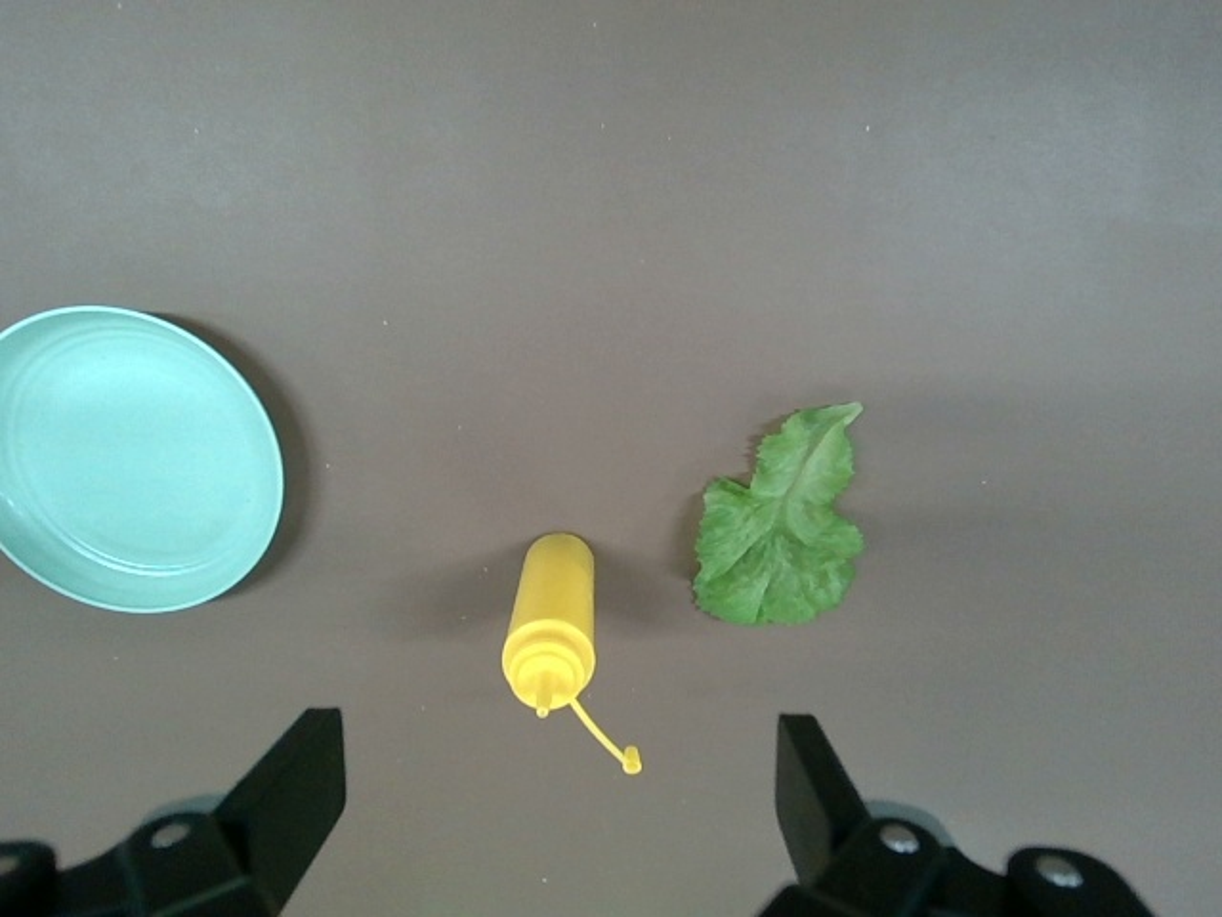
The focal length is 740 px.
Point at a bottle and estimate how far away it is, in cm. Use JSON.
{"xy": [548, 623], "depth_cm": 37.5}
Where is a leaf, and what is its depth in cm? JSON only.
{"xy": [776, 545], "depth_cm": 49.9}
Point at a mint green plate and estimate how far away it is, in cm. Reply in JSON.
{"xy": [136, 459], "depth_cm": 47.5}
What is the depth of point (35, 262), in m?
0.447
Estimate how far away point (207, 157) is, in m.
0.435
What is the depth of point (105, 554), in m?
0.490
